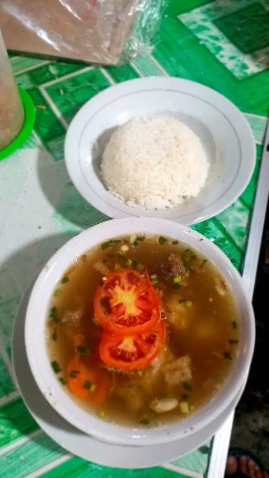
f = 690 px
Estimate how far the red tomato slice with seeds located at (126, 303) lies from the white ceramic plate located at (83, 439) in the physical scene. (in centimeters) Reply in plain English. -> 9.8 cm
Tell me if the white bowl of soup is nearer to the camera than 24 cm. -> No.
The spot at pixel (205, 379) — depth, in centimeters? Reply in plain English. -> Its depth is about 48.1 cm.
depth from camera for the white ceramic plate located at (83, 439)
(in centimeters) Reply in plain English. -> Approximately 47.2 cm.
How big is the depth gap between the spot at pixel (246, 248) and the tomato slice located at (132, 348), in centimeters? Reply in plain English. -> It's 11.5 cm deeper.
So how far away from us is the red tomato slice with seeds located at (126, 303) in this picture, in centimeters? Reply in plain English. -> The red tomato slice with seeds located at (126, 303) sits about 49.2 cm away.
